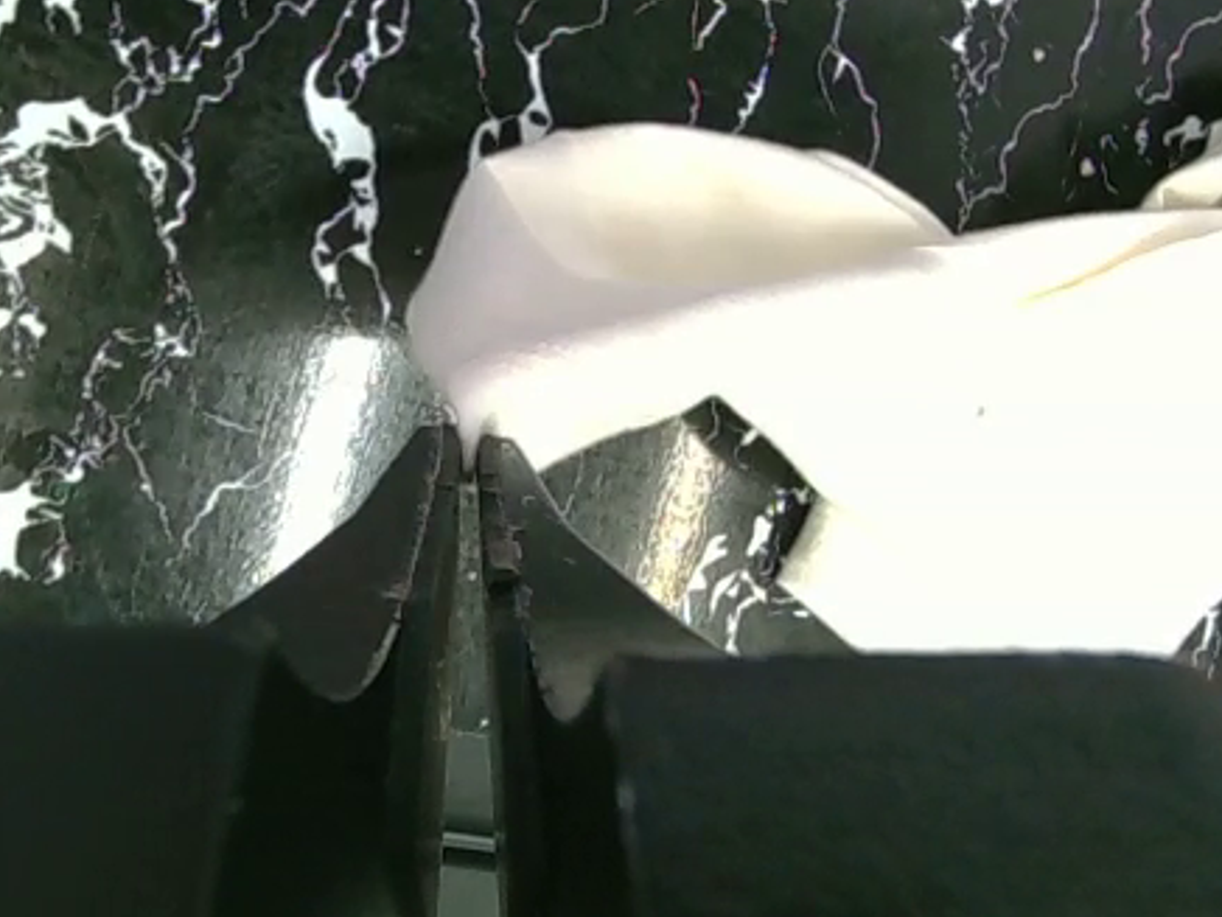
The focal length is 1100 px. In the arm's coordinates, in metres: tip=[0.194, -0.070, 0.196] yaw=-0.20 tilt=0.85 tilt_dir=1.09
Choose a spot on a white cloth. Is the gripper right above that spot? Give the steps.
White cloth: at (1049, 419)
Spot straight below the gripper: (282, 351)
Gap right in the image ~ 0.239 m
Gap up in the image ~ -0.020 m
Image right, in the arm's axes = (cos(yaw), sin(yaw)) = (cos(-0.20), sin(-0.20)) = (0.980, -0.199)
Image up, in the arm's axes = (-sin(yaw), cos(yaw)) = (0.199, 0.980)
Move = gap right * image right + gap up * image up = 0.239 * (0.980, -0.199) + (-0.020) * (0.199, 0.980) = (0.230, -0.067) m
New position = tip + move = (0.194, -0.070) + (0.230, -0.067) = (0.424, -0.137) m
Distance to move = sqrt(0.230**2 + (-0.067)**2) = 0.240 m
Lined up (within 0.02 m)? 0.240 >= 0.02, so no
